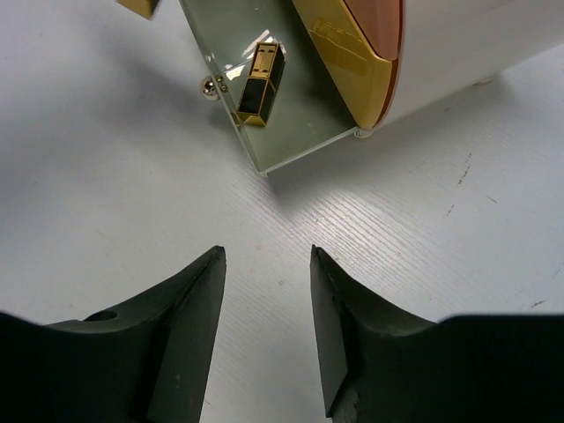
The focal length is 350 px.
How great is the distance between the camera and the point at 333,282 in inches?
4.05

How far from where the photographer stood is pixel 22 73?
41.2 cm

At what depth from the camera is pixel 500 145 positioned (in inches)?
12.80

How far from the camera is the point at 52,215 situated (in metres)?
0.373

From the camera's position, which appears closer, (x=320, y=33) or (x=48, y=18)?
(x=320, y=33)

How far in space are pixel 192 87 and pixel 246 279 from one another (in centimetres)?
21.7

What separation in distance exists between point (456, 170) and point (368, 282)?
0.135 meters

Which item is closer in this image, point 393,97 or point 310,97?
point 393,97

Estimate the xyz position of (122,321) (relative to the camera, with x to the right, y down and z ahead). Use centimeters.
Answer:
(-3.3, 2.2, 7.1)

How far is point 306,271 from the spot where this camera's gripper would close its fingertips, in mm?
185

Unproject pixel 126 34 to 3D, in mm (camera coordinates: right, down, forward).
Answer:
(-184, -214, 402)

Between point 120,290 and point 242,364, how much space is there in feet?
0.476

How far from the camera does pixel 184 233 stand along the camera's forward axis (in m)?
0.350

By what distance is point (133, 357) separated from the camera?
0.060 m

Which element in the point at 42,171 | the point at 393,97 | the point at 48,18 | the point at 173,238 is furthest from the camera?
the point at 48,18

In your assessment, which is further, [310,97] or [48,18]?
[48,18]

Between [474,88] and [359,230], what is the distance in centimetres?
18.2

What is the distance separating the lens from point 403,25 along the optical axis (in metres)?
0.153

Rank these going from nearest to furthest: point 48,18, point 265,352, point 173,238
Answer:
1. point 265,352
2. point 173,238
3. point 48,18

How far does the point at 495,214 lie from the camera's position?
1.034 feet

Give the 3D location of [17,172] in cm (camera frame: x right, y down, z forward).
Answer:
(-30.2, -5.1, 38.9)

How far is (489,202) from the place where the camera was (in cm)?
31.8

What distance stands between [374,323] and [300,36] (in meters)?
0.358

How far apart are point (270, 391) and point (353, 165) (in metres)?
0.227

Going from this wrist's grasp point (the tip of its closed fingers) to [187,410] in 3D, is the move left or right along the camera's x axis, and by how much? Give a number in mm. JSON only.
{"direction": "left", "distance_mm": 20}

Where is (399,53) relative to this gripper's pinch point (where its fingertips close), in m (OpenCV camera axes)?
(0.063, -0.096, 0.016)

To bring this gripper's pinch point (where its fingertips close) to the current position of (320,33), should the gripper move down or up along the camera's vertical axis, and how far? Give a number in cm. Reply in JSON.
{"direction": "up", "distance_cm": 14.2}
